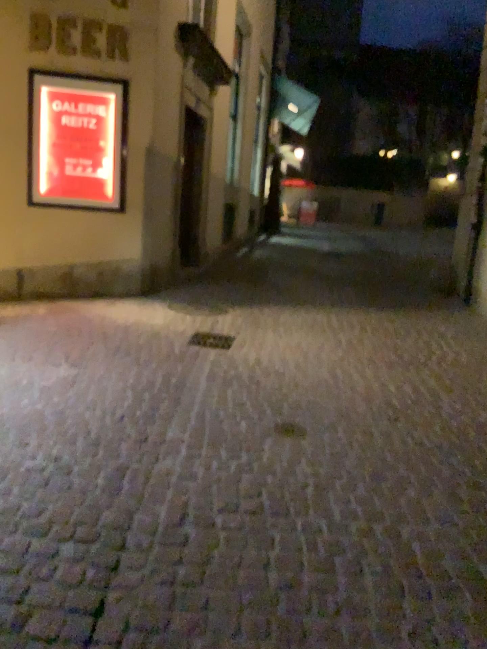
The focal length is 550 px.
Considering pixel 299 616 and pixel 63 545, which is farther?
pixel 63 545

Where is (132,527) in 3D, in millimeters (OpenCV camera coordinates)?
(-431, 819, 2129)

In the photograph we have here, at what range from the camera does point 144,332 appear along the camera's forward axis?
4918mm

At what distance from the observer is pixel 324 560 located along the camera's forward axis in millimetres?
2006

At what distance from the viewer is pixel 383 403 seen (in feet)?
11.9

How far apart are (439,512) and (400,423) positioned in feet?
3.19

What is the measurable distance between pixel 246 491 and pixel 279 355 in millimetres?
2228

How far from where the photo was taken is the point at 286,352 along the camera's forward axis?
4680mm

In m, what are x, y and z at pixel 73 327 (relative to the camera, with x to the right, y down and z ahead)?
(-1.49, 0.09, 4.82)

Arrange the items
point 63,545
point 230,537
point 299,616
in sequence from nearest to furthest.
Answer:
point 299,616 < point 63,545 < point 230,537

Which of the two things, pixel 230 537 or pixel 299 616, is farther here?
pixel 230 537

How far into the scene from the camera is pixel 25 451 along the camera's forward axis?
258 centimetres

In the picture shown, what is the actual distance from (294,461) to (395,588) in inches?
36.6

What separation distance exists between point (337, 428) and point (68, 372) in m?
1.83

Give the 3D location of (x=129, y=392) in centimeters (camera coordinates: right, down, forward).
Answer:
(-72, 48, 349)

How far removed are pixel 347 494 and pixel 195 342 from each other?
2547 mm

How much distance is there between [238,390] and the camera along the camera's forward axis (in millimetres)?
3734

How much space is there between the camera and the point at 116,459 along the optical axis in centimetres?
263

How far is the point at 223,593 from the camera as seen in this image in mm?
1817

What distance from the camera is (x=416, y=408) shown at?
11.7 feet

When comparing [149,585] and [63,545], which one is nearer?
[149,585]

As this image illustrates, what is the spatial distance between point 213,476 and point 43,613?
3.34 feet

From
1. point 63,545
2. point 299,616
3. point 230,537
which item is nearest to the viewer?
point 299,616
